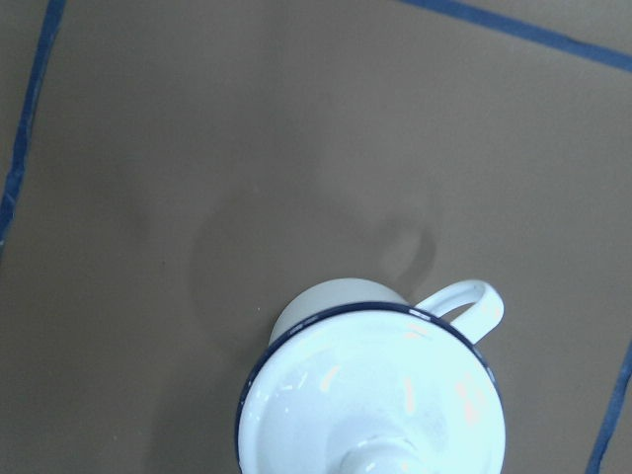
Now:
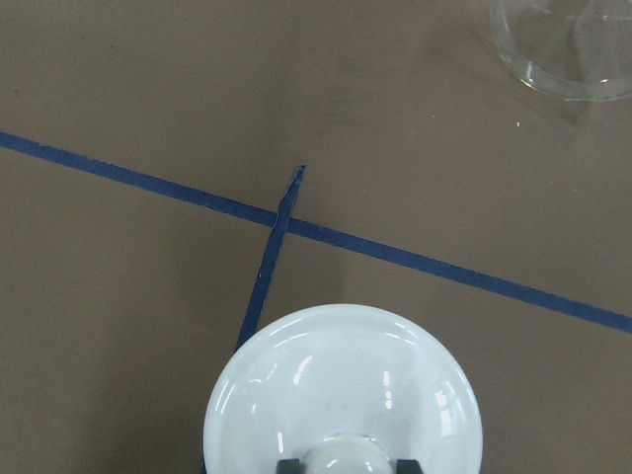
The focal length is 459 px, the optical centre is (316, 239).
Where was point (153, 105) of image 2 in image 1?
out of view
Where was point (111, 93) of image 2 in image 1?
out of view
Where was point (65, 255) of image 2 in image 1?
out of view
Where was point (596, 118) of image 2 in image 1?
out of view
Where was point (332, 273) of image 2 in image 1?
out of view
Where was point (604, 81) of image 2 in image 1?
out of view
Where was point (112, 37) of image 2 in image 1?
out of view
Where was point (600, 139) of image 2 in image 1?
out of view
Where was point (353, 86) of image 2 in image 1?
out of view
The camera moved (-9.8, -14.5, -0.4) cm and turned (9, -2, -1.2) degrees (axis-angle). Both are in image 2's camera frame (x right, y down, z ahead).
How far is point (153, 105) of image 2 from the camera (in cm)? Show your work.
Match in image 1: out of view, so can't triangulate
Depth ≈ 30.1 cm
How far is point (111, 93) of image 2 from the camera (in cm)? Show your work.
Match in image 1: out of view, so can't triangulate
Depth ≈ 30.3 cm
